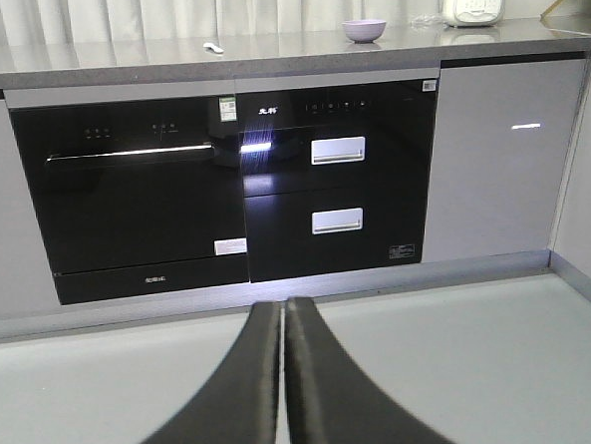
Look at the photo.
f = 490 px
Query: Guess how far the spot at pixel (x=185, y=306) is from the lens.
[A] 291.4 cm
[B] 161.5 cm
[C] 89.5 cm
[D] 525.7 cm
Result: B
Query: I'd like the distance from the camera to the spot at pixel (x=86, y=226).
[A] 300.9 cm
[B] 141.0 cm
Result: B
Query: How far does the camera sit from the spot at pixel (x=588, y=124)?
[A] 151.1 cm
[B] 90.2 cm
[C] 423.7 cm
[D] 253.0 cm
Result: A
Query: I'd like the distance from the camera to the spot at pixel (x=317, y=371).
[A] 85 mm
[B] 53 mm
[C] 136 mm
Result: A
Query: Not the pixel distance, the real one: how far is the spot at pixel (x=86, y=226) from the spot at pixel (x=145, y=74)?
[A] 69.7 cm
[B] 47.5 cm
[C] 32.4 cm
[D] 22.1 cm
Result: B
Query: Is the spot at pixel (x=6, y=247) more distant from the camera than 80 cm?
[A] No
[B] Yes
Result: B
